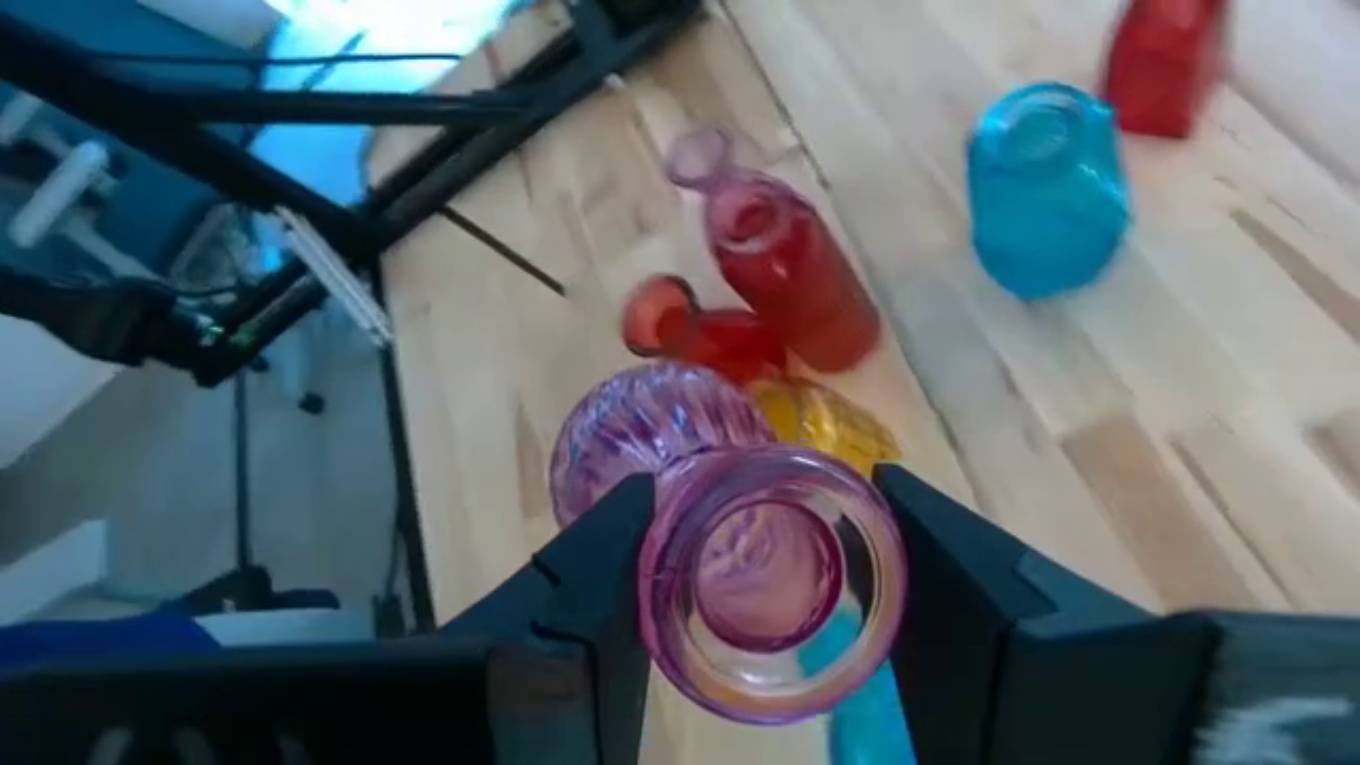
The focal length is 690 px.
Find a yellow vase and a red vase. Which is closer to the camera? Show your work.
Yellow vase: at (819, 421), depth ≈ 28.9 cm
Red vase: at (1169, 52), depth ≈ 34.1 cm
Depths: 28.9 < 34.1
Closer to the camera: yellow vase
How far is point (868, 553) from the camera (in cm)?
8.5
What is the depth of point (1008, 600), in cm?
6.5
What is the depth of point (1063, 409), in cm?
37.2
